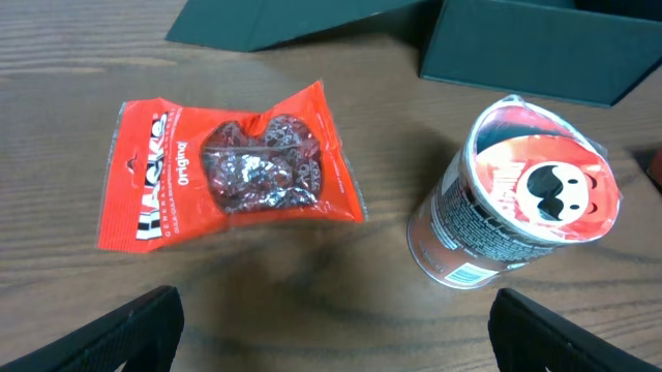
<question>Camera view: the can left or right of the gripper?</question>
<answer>right</answer>
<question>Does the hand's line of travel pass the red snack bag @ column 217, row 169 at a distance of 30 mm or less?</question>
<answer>no</answer>
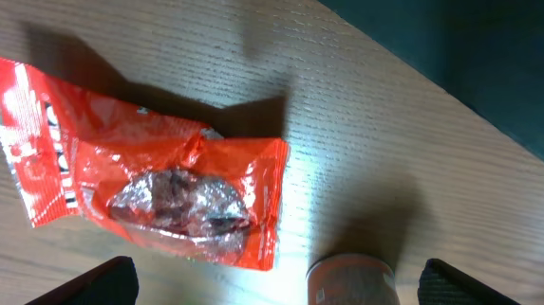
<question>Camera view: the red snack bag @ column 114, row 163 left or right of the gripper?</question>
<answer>left</answer>
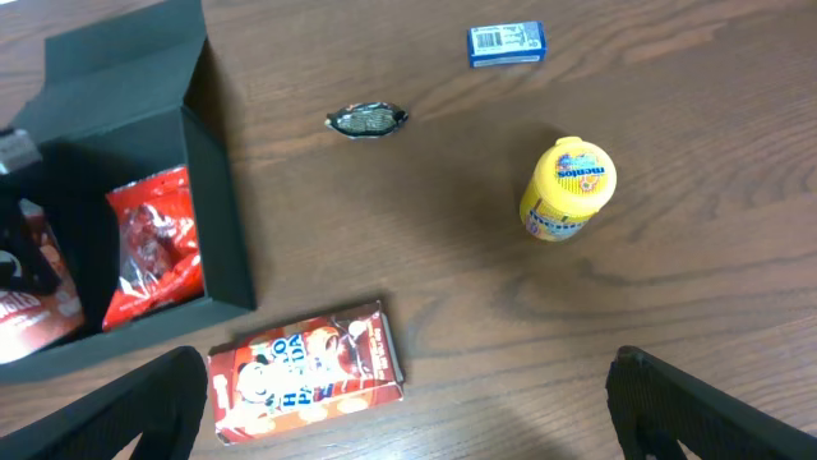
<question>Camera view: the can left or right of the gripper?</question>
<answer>right</answer>
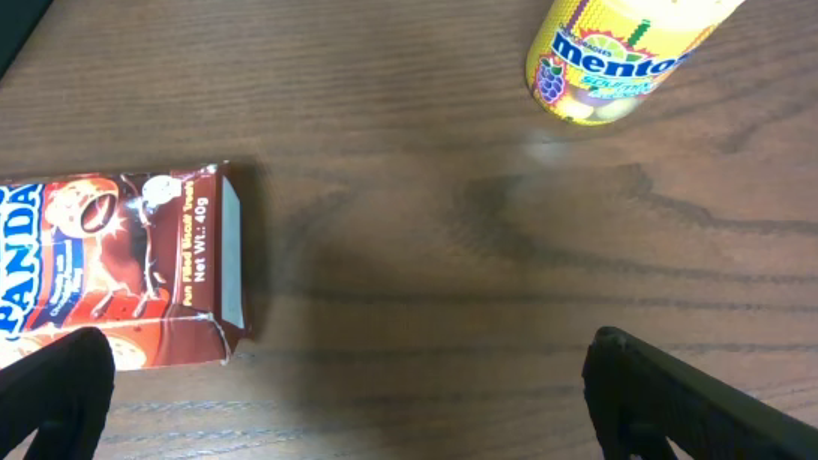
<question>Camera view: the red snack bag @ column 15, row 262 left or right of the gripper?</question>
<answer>left</answer>
